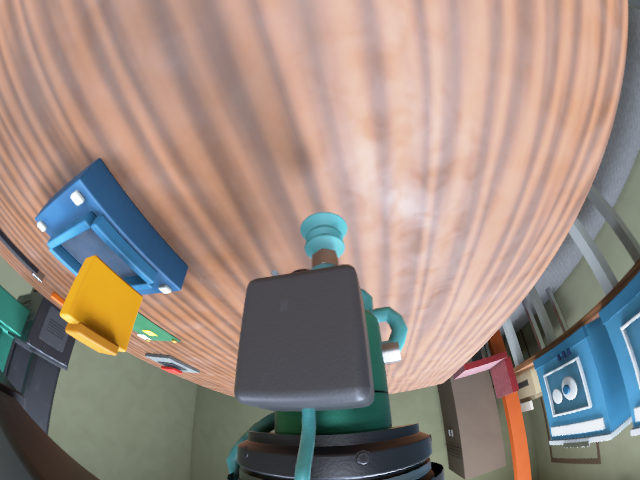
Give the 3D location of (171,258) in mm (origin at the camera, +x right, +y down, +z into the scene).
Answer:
(-130, 16, 197)

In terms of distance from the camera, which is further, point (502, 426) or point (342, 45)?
point (502, 426)

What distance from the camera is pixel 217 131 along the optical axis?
0.129m

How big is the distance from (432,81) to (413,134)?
0.034 m

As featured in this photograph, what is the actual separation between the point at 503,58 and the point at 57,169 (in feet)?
1.071

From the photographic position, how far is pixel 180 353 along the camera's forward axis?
0.448m

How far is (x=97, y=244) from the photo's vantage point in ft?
0.501

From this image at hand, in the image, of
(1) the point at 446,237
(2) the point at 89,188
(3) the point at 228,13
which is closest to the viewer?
(3) the point at 228,13

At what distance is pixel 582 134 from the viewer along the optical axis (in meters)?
0.115

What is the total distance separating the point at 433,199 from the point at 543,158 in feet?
0.336

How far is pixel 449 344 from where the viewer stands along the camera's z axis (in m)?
0.435

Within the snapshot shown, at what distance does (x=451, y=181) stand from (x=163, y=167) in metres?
0.195

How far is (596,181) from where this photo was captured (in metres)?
1.008

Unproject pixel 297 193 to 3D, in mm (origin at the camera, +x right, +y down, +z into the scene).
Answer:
(-15, -30, 165)

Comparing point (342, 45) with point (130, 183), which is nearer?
point (342, 45)

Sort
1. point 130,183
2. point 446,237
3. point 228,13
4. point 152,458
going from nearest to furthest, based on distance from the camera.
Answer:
1. point 228,13
2. point 130,183
3. point 446,237
4. point 152,458

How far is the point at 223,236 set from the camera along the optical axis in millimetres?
193

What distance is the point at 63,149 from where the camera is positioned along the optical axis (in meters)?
0.116

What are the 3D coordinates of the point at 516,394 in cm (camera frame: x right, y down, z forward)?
(219.2, 172.3, 188.4)

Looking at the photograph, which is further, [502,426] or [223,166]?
[502,426]

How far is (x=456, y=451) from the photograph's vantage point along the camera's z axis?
215.7cm

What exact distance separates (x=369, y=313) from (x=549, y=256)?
311 millimetres

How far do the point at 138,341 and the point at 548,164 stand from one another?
0.690 meters
